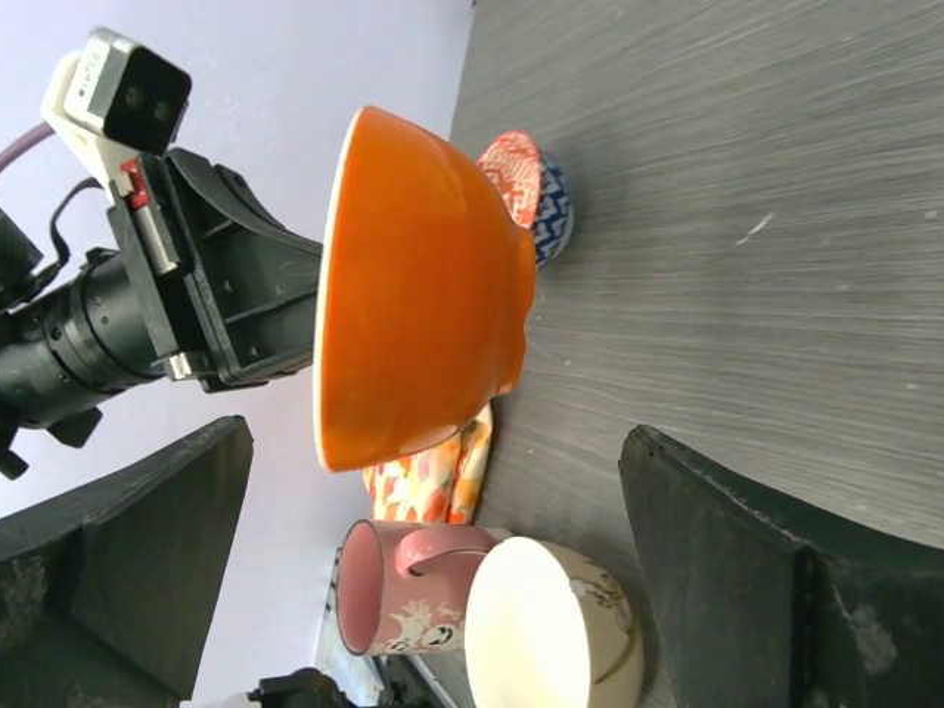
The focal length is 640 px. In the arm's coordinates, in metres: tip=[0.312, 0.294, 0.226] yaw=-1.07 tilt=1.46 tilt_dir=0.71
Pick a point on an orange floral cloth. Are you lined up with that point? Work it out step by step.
Orange floral cloth: pixel (424, 487)
Spot straight below the gripper: (924, 523)
Error right in the image ≈ -0.342 m
Error up in the image ≈ 0.091 m
Image right, in the arm's axes = (cos(yaw), sin(yaw)) = (cos(-1.07), sin(-1.07)) = (0.480, -0.877)
Image up, in the arm's axes = (-sin(yaw), cos(yaw)) = (0.877, 0.480)
Move = error right × image right + error up × image up = -0.342 × (0.480, -0.877) + 0.091 × (0.877, 0.480) = (-0.084, 0.344) m
Target = tip + move = (0.312, 0.294) + (-0.084, 0.344) = (0.228, 0.638) m
Length of the move = √((-0.084)² + 0.344²) = 0.354 m
Lined up (within 0.02 m)? 0.354 ≥ 0.02, so no
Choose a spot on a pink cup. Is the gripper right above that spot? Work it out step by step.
Pink cup: pixel (412, 561)
Spot straight below the gripper: (924, 523)
Error right in the image ≈ -0.228 m
Error up in the image ≈ 0.012 m (as if seen from straight overhead; perspective puts the point's pixel below the landing spot)
Image right, in the arm's axes = (cos(yaw), sin(yaw)) = (cos(-1.07), sin(-1.07)) = (0.480, -0.877)
Image up, in the arm's axes = (-sin(yaw), cos(yaw)) = (0.877, 0.480)
Move = error right × image right + error up × image up = -0.228 × (0.480, -0.877) + 0.012 × (0.877, 0.480) = (-0.099, 0.206) m
Target = tip + move = (0.312, 0.294) + (-0.099, 0.206) = (0.213, 0.500) m
Length of the move = √((-0.099)² + 0.206²) = 0.229 m
Lined up (within 0.02 m)? 0.229 ≥ 0.02, so no
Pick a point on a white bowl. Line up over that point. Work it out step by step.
White bowl: pixel (555, 648)
Spot straight below the gripper: (924, 523)
Error right in the image ≈ -0.212 m
Error up in the image ≈ -0.036 m
Image right, in the arm's axes = (cos(yaw), sin(yaw)) = (cos(-1.07), sin(-1.07)) = (0.480, -0.877)
Image up, in the arm's axes = (-sin(yaw), cos(yaw)) = (0.877, 0.480)
Move = error right × image right + error up × image up = -0.212 × (0.480, -0.877) + (-0.036) × (0.877, 0.480) = (-0.133, 0.169) m
Target = tip + move = (0.312, 0.294) + (-0.133, 0.169) = (0.179, 0.463) m
Length of the move = √((-0.133)² + 0.169²) = 0.215 m
Lined up before moving (within 0.02 m)? 0.215 ≥ 0.02, so no
